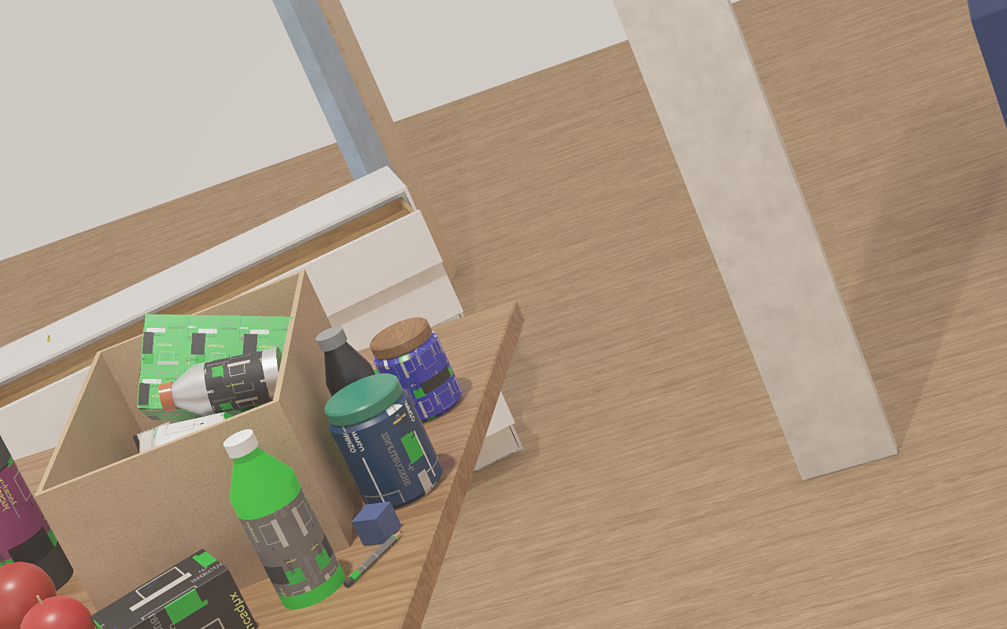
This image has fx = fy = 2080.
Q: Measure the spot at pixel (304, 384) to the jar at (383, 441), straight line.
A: 12 centimeters
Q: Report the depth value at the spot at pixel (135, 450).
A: 236 centimeters
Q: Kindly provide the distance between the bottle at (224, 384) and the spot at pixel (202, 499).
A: 15 centimeters
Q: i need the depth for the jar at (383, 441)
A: 206 centimeters
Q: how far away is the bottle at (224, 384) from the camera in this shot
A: 213 centimeters
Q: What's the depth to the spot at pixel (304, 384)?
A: 213 centimeters
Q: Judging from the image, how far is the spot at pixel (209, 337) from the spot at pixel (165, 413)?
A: 10 centimeters
